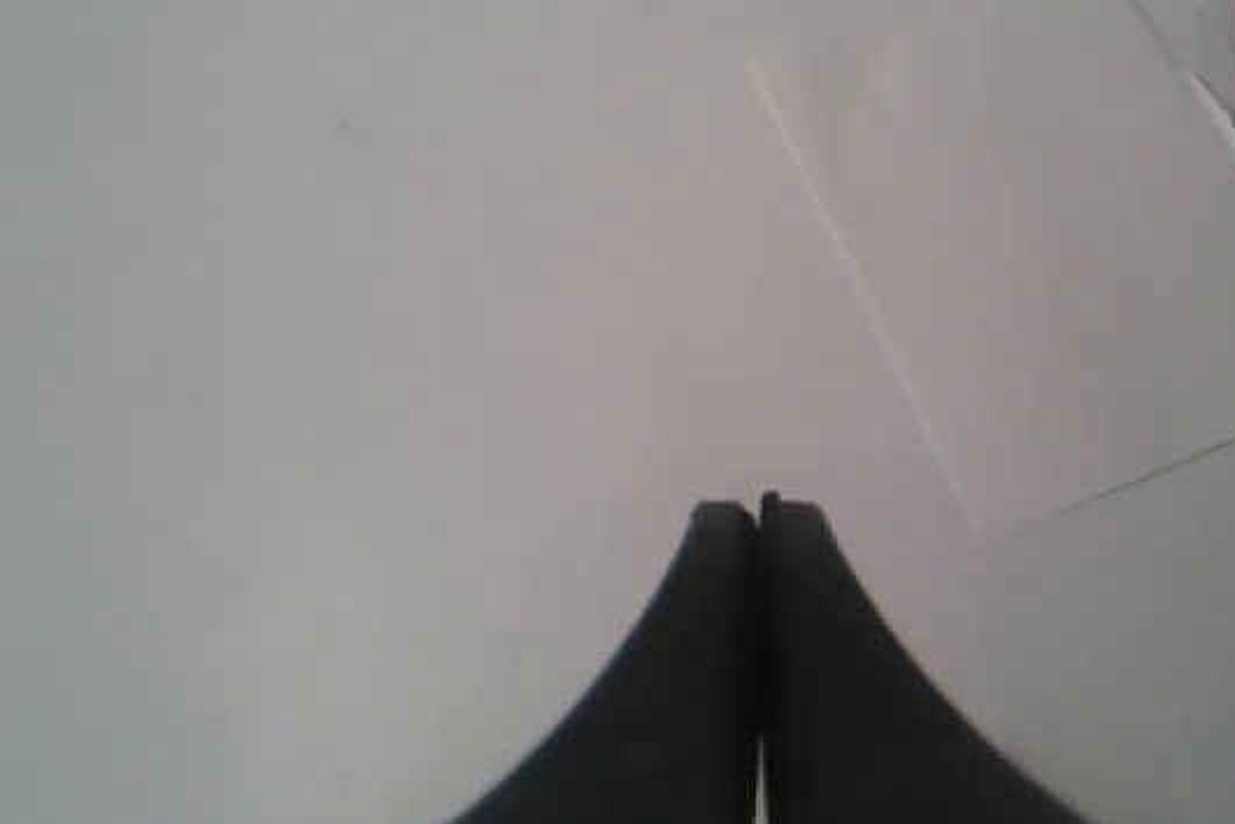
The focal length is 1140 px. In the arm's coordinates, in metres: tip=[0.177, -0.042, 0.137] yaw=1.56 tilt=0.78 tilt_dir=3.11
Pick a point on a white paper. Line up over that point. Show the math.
White paper: at (1098, 310)
Spot straight below the gripper: (737, 690)
Offset right in the image ≈ 0.086 m
Offset up in the image ≈ 0.086 m
Image right, in the arm's axes = (cos(yaw), sin(yaw)) = (cos(1.56), sin(1.56)) = (0.011, 1.000)
Image up, in the arm's axes = (-sin(yaw), cos(yaw)) = (-1.000, 0.011)
Move = offset right · image right + offset up · image up = 0.086 · (0.011, 1.000) + 0.086 · (-1.000, 0.011) = (-0.085, 0.087) m
Goal = tip + move = (0.177, -0.042) + (-0.085, 0.087) = (0.092, 0.045) m
Distance to move = √((-0.085)² + 0.087²) = 0.122 m
Already lined up (within 0.02 m)? 0.122 ≥ 0.02, so no
